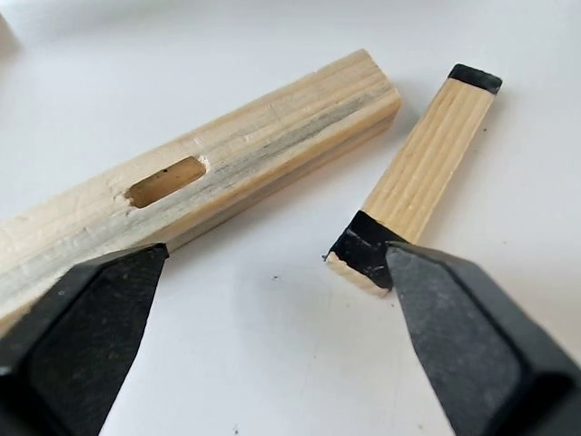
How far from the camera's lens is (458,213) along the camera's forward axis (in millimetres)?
124

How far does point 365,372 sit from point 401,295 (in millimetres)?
36

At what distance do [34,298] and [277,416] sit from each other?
0.09m

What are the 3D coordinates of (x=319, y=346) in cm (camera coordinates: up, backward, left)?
(-4.3, -10.4, -1.2)

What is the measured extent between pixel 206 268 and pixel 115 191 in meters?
0.04

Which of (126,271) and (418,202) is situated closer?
(126,271)

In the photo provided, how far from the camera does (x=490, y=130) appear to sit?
0.466ft

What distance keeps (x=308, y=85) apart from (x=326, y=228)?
0.06 m

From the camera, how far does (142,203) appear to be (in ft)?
0.35

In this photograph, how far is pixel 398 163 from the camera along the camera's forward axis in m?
0.12

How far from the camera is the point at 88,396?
0.199 ft

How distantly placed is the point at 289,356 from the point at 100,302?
6.5 cm

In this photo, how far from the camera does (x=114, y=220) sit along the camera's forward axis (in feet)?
0.33

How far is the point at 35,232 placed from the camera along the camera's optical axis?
0.10 metres

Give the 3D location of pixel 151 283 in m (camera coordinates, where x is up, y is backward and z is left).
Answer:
(-0.016, -0.086, 0.042)

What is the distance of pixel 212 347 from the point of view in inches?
4.06

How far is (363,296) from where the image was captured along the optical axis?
11.1 cm

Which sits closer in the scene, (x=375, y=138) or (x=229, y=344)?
(x=229, y=344)

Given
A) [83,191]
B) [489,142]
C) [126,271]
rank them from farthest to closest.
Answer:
[489,142], [83,191], [126,271]

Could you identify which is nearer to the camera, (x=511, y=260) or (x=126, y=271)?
(x=126, y=271)

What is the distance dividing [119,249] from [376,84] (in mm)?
126

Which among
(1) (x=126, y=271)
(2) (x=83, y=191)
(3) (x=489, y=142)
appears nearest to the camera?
(1) (x=126, y=271)

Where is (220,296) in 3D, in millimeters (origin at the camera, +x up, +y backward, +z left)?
(-25, -110, 26)
